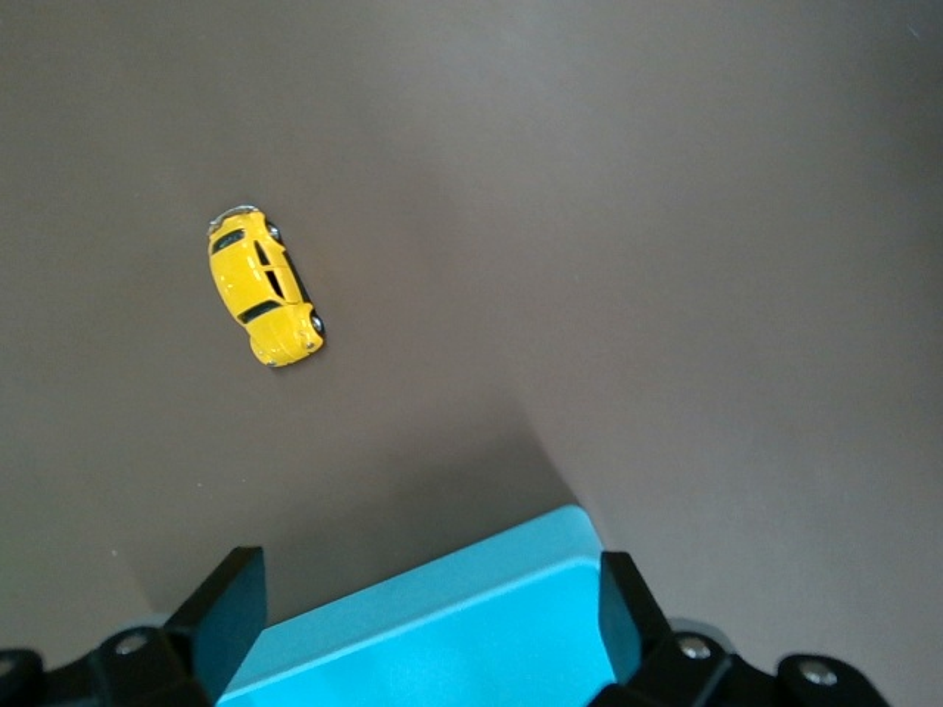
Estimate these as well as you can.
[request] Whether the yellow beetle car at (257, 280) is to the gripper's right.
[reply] no
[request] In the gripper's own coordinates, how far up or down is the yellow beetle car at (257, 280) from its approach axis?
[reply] up by 3.3 inches
